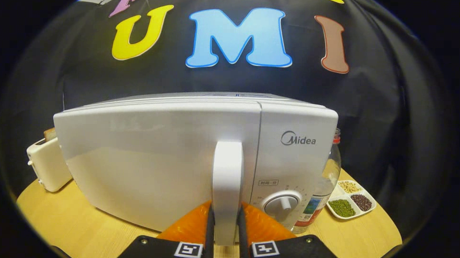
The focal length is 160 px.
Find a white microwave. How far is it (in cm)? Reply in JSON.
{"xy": [146, 164], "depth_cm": 12.6}
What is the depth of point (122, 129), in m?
0.113
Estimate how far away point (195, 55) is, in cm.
43.7
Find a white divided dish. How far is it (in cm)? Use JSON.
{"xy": [351, 201], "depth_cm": 24.4}
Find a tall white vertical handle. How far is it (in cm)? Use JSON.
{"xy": [227, 188], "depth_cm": 10.0}
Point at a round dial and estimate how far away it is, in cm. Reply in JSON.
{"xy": [283, 204], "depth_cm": 12.8}
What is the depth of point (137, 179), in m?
0.135
